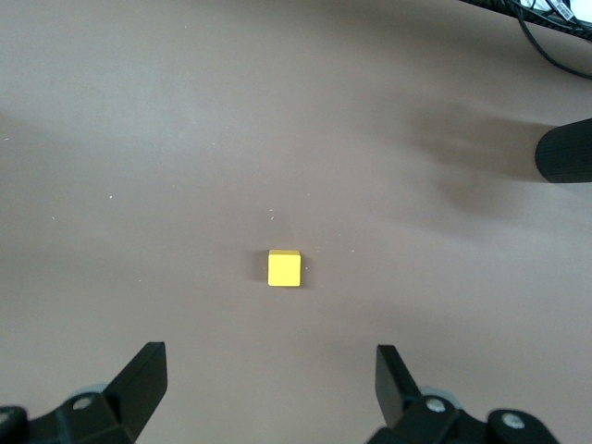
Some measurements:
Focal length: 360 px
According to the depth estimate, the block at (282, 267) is 556mm from the camera.
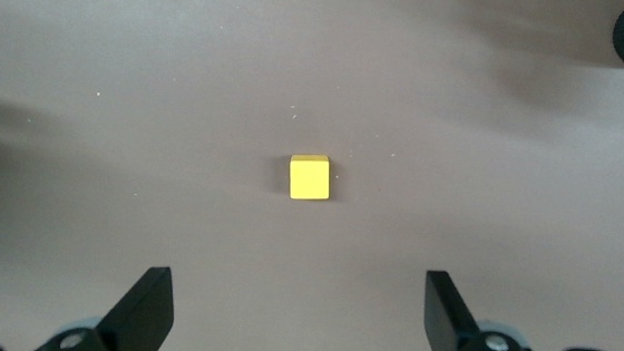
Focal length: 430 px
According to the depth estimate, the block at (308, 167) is 551mm from the camera.
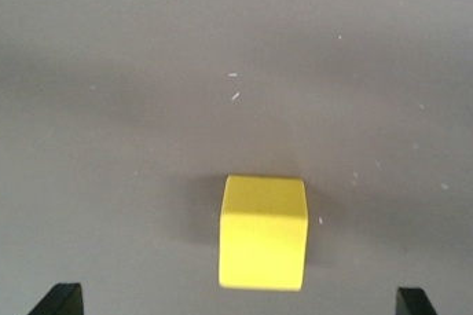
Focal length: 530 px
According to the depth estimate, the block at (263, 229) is 298mm from the camera.
